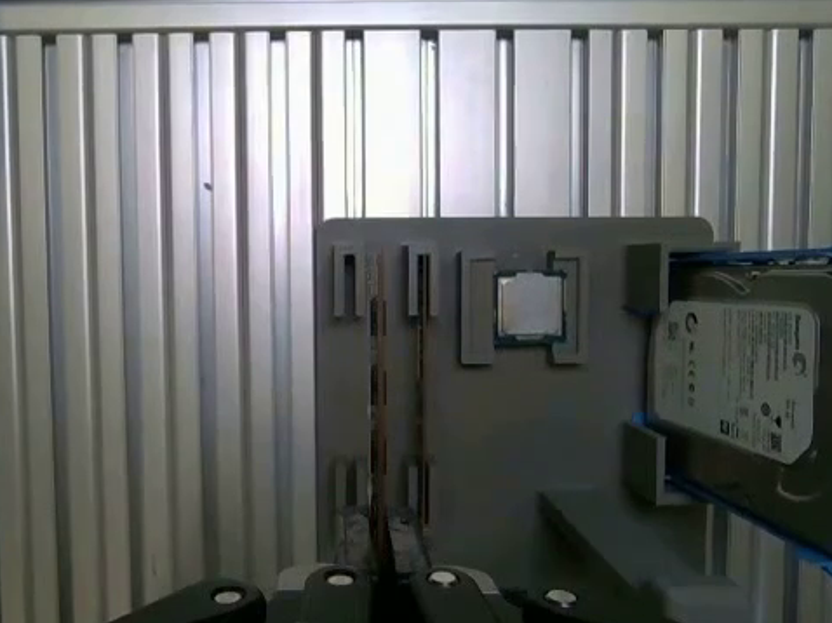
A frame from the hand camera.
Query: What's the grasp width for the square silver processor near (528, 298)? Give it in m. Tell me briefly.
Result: The span of the square silver processor near (528, 298) from edge to edge is 0.034 m.
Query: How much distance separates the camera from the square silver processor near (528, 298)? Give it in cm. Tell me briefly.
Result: The square silver processor near (528, 298) sits 34.4 cm from the camera.
